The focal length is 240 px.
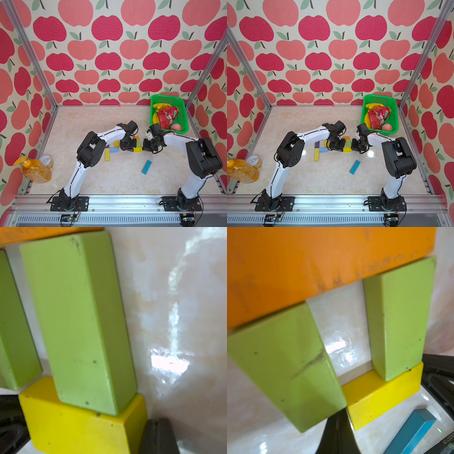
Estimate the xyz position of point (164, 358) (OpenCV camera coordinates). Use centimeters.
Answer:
(2.0, 0.6, 8.8)

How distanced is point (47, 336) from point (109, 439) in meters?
0.04

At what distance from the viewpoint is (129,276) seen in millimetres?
83

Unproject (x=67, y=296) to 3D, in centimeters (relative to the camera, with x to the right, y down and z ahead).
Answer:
(-1.5, -1.4, 8.1)

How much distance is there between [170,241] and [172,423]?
6.7 cm

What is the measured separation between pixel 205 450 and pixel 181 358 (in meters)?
0.04

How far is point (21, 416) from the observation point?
13.0 cm

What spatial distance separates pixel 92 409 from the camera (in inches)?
3.80

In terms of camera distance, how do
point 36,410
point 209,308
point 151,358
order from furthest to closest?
point 36,410
point 151,358
point 209,308

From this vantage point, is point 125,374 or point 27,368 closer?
point 125,374

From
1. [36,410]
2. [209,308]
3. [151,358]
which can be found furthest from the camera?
[36,410]

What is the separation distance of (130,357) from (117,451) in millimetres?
33

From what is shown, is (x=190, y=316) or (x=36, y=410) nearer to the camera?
(x=190, y=316)

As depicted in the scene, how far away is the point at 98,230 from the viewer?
0.08 metres

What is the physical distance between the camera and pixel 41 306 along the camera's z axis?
91 mm

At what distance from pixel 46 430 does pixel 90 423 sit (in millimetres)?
30

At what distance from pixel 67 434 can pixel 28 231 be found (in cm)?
7.7

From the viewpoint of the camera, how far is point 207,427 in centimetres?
8.9

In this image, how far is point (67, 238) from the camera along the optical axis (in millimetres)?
72

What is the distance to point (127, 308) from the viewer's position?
3.51 inches

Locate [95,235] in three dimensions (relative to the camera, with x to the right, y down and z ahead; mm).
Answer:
(-5, -32, 74)

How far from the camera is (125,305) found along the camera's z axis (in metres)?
0.09
